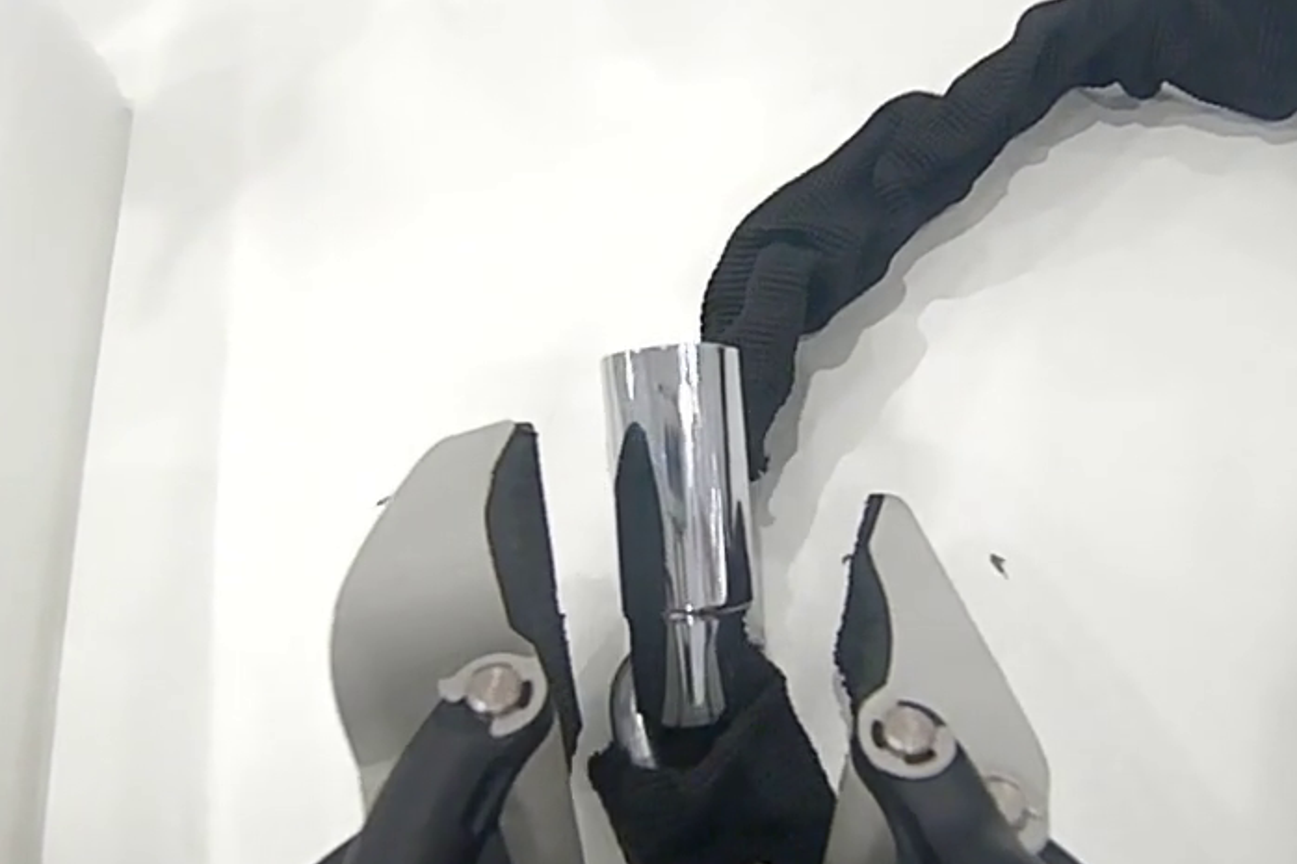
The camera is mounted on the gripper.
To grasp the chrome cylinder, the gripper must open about 0.6 inches.
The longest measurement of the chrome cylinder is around 1.9 inches.
